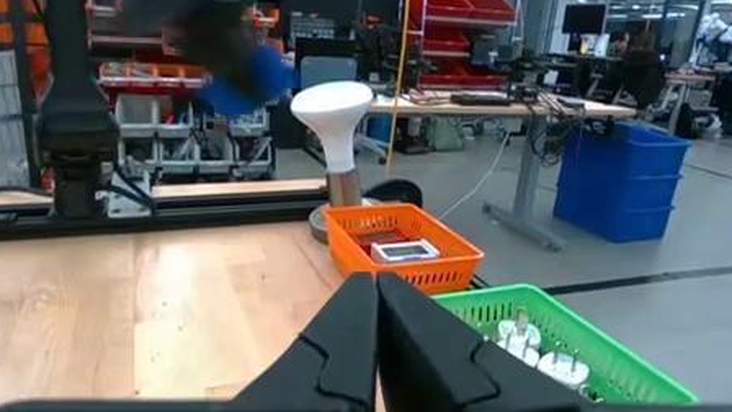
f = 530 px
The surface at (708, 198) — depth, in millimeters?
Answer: 4103
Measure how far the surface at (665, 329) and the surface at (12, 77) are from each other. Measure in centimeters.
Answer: 303
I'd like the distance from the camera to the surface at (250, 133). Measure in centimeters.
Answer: 229
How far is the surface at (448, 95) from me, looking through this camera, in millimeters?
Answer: 2808
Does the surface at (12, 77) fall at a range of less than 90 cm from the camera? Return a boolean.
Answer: false
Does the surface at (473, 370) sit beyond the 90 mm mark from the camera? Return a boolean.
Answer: false
